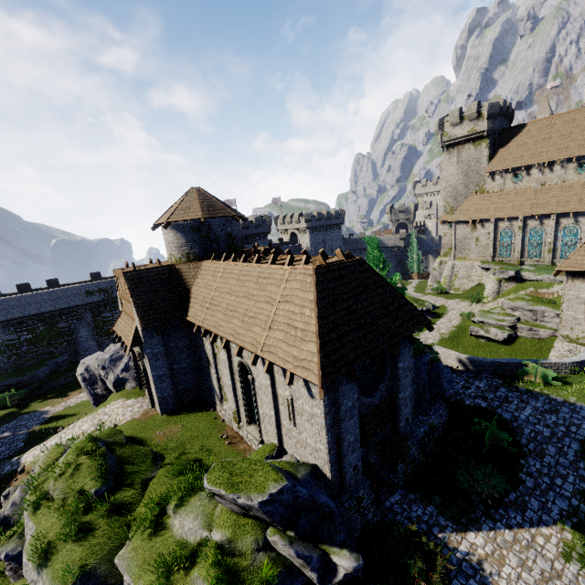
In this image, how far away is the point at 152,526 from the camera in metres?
10.7

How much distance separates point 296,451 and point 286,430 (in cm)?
91

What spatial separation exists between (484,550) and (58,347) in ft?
152

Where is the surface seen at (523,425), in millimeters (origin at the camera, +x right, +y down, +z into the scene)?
(11941, 6881, 15133)

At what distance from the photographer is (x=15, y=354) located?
35.2 meters

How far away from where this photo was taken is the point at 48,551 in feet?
34.9

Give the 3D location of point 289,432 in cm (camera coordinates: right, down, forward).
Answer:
(-14, 598, 1247)

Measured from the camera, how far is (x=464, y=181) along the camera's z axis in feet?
139

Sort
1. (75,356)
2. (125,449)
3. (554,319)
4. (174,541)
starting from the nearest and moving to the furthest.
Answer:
(174,541)
(125,449)
(554,319)
(75,356)

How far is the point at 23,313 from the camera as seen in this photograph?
1375 inches

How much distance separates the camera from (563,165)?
1339 inches

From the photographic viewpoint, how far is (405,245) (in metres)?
66.3

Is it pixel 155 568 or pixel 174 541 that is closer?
pixel 155 568

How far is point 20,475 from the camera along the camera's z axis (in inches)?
702

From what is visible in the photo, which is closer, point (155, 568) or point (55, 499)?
point (155, 568)

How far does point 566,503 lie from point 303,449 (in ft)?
37.2

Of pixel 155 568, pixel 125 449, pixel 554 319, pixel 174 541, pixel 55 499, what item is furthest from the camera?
pixel 554 319

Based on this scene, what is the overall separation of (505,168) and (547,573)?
42.1 metres

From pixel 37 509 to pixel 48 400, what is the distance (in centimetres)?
2326

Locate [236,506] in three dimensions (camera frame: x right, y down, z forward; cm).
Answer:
(-183, 699, 954)

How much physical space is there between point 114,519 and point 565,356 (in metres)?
28.5

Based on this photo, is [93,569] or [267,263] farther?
[267,263]

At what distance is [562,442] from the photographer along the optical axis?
14008 mm
